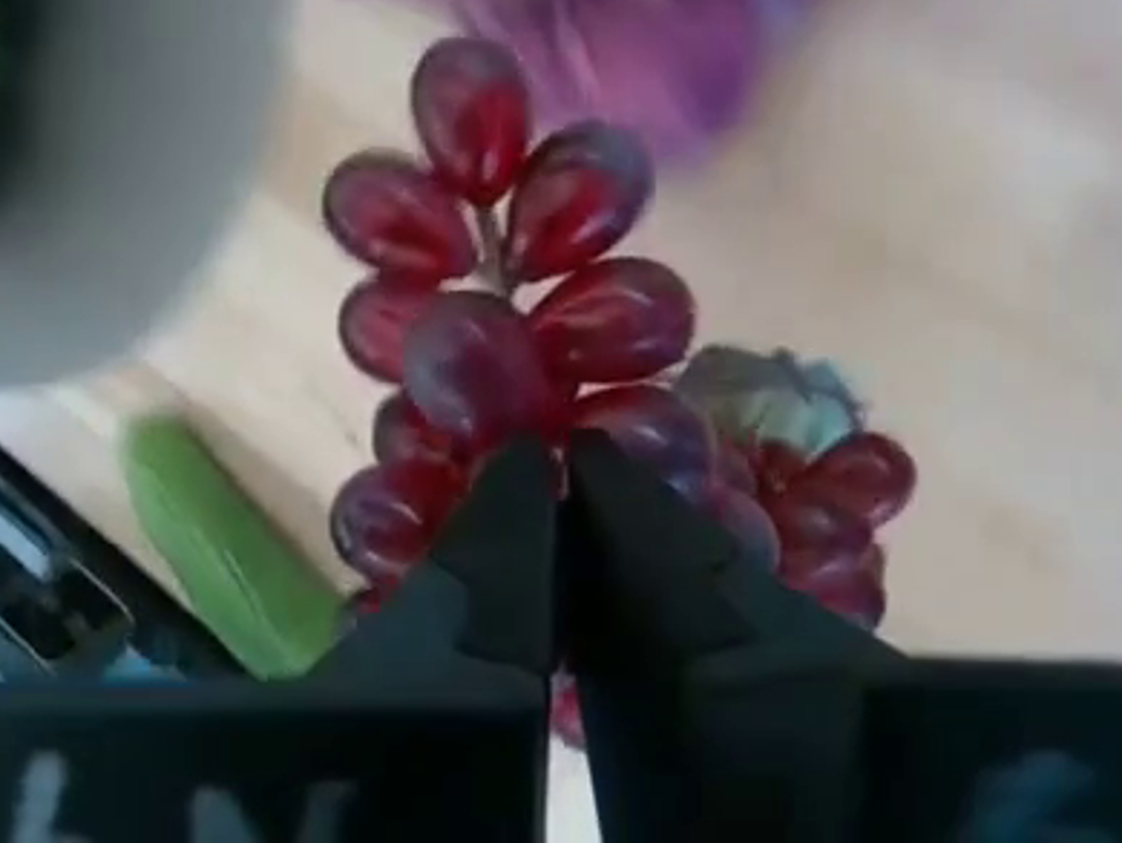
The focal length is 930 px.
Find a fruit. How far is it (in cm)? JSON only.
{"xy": [392, 208], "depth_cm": 12.5}
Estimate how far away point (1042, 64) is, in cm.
22.6
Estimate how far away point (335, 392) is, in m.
0.347
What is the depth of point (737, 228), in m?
0.268
